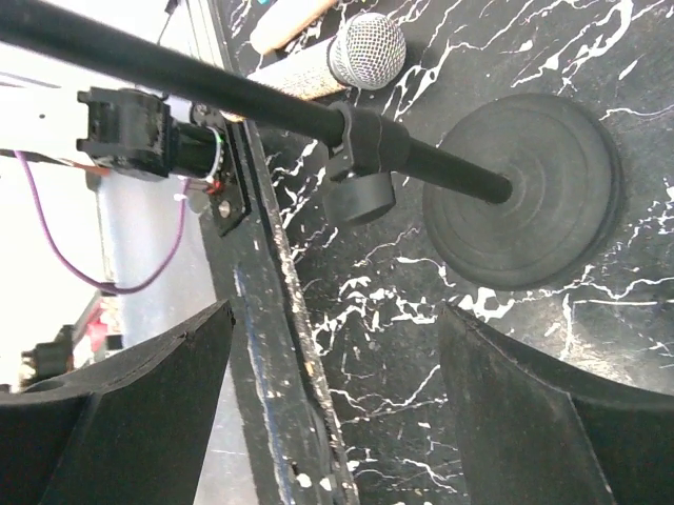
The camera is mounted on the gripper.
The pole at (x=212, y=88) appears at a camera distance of 11.3 centimetres.
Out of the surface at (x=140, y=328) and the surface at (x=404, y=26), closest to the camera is the surface at (x=404, y=26).
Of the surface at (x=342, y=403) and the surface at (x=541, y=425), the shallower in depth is the surface at (x=541, y=425).
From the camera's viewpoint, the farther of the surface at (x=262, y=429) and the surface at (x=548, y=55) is the surface at (x=262, y=429).
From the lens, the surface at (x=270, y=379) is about 43.0 centimetres away.
